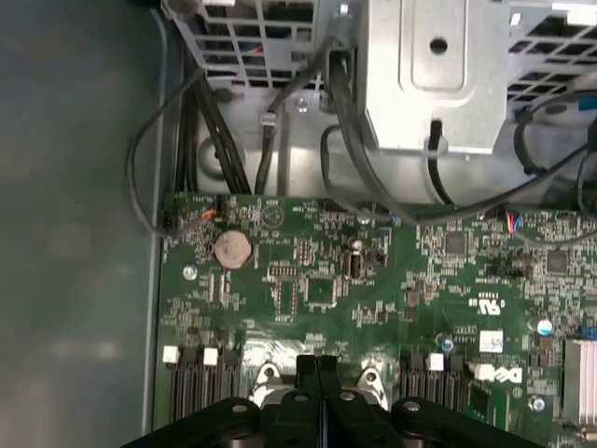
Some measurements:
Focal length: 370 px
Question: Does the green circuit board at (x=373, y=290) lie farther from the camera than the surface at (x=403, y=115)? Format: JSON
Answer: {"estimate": true}

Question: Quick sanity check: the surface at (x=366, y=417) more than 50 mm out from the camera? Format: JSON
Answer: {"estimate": true}

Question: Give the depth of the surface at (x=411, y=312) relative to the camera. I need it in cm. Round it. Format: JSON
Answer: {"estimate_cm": 20}

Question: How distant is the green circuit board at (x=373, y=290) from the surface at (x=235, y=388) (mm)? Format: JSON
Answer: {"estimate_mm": 92}

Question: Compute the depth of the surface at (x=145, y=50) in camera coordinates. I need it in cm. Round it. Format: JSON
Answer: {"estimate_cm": 18}

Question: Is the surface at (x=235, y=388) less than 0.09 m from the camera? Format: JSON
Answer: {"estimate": false}

